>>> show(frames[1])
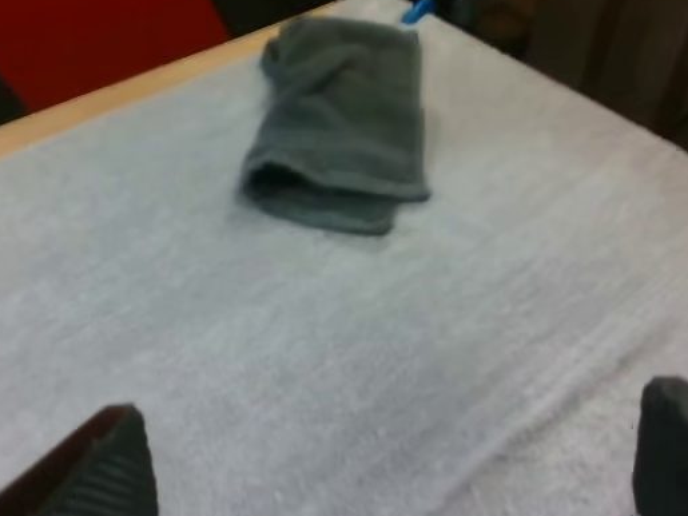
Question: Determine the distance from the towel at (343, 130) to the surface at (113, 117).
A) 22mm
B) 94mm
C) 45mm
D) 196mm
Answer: D

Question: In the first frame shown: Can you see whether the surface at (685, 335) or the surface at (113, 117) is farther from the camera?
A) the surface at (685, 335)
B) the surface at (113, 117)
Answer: B

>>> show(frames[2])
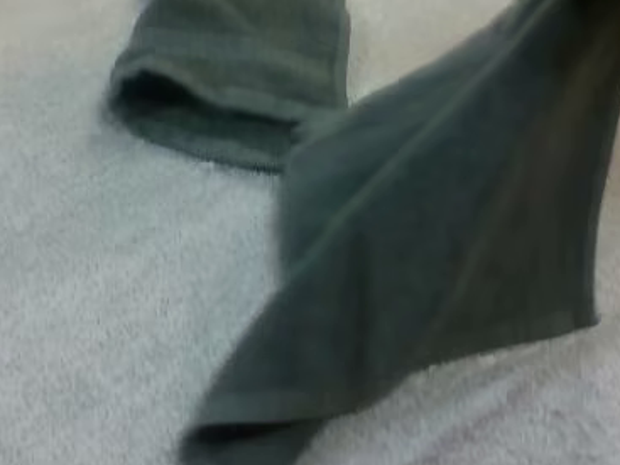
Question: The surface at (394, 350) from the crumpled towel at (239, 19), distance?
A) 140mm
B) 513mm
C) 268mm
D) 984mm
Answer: C

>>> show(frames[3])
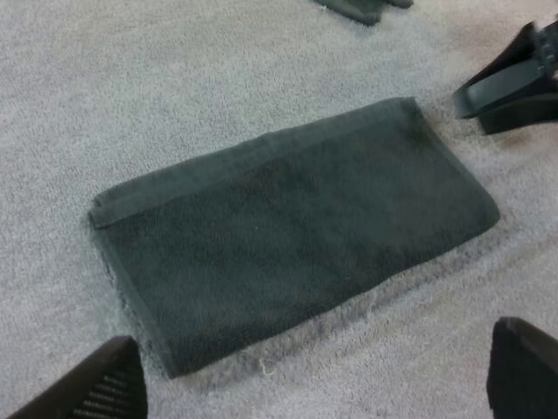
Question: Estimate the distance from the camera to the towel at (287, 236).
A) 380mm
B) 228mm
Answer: A

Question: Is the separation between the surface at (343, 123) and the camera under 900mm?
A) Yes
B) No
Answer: A

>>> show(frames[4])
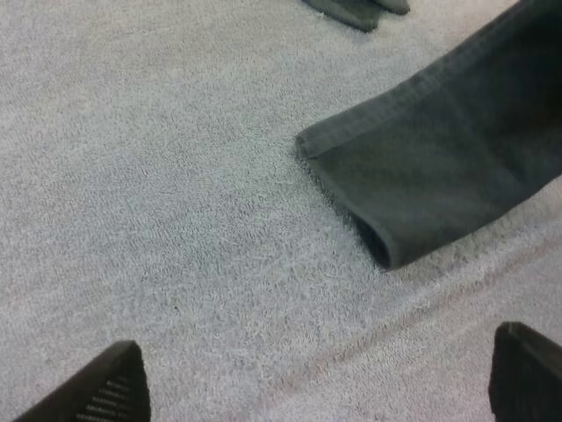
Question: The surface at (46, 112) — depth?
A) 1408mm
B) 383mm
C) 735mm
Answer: B

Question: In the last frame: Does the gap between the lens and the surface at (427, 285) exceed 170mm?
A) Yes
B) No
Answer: A

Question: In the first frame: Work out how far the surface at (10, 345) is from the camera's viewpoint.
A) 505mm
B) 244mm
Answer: A

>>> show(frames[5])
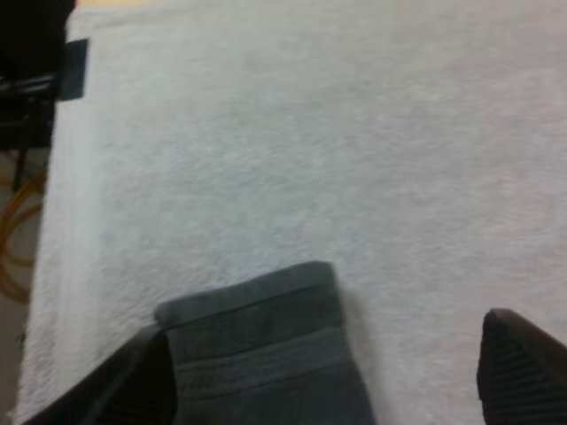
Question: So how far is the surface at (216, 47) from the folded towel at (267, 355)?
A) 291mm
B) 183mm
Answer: A

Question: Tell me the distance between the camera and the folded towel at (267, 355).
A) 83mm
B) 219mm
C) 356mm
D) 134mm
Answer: C

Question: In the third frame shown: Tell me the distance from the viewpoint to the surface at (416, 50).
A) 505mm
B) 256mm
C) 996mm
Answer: A

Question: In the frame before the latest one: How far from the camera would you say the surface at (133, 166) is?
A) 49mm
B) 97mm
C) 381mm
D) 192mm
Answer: C

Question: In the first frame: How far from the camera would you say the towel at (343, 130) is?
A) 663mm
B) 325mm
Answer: A

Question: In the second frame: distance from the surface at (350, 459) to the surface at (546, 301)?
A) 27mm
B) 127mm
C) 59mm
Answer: B

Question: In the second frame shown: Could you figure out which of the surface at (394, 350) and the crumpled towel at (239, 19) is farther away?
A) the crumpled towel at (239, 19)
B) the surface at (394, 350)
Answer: A

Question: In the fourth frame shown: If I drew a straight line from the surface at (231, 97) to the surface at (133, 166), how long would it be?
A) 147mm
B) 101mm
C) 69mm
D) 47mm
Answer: B

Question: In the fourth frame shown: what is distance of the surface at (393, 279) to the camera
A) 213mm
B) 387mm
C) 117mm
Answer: B

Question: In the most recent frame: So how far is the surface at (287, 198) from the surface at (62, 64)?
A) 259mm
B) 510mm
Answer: A

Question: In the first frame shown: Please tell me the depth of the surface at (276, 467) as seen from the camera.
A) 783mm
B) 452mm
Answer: B

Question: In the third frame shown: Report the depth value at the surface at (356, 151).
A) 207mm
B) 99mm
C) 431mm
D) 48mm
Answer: C

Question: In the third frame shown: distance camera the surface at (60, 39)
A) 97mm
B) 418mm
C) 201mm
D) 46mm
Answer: B

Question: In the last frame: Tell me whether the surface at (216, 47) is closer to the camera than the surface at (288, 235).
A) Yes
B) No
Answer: B

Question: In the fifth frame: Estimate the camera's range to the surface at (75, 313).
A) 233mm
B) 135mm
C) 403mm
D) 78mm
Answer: C

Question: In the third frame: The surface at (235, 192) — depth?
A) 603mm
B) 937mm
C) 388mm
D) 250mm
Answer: C

